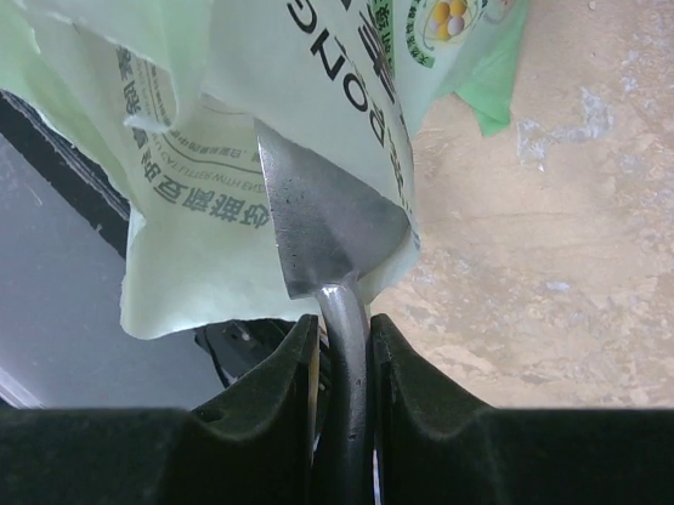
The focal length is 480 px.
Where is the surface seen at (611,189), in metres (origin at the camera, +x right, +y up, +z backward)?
(0.178, 0.041, -0.304)

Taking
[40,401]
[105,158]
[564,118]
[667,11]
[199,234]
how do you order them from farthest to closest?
[40,401] → [564,118] → [667,11] → [199,234] → [105,158]

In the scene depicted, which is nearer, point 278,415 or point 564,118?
point 278,415

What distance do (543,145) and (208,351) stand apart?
1.265ft

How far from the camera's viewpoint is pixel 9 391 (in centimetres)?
73.7

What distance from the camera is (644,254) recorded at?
31.7 centimetres

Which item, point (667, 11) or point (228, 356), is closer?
point (667, 11)

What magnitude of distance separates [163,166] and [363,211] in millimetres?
58

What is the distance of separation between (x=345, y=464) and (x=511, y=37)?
255 millimetres

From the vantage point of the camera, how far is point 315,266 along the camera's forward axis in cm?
12.2

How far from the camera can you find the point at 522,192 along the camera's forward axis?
0.325 m

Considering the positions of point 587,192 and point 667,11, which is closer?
point 667,11

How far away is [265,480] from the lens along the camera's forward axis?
53 millimetres

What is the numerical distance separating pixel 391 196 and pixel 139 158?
0.068m

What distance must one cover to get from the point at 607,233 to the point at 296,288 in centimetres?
27.7

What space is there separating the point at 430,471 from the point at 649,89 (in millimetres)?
303

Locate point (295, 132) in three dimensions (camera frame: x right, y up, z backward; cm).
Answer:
(-0.9, 2.7, -10.9)

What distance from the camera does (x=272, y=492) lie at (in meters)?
0.057

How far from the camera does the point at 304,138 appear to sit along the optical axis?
4.34 inches

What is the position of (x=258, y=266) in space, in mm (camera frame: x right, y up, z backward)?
(-24, -4, -148)

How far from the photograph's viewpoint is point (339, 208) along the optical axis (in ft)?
0.389

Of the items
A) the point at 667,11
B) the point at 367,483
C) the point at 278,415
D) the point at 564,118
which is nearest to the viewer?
the point at 278,415

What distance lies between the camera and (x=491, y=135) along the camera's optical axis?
12.38 inches
